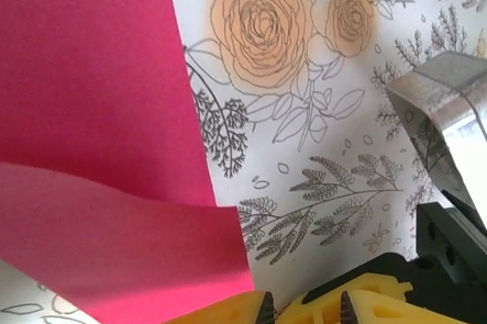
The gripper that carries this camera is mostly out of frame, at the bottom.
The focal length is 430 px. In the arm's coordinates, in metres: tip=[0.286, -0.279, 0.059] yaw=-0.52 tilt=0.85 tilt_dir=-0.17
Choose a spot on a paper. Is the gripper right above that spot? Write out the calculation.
Paper: at (55, 86)
Where the gripper would land: (199, 255)
Error right in the image ≈ -0.032 m
Error up in the image ≈ 0.050 m
Image right, in the arm's axes = (cos(yaw), sin(yaw)) = (cos(-0.52), sin(-0.52)) = (0.868, -0.497)
Image up, in the arm's axes = (-sin(yaw), cos(yaw)) = (0.497, 0.868)
Move = error right * image right + error up * image up = -0.032 * (0.868, -0.497) + 0.050 * (0.497, 0.868) = (-0.003, 0.059) m
Goal = tip + move = (0.286, -0.279) + (-0.003, 0.059) = (0.283, -0.220) m
Distance to move = sqrt((-0.003)^2 + 0.059^2) = 0.059 m
Lined up (within 0.02 m)? 0.059 >= 0.02, so no
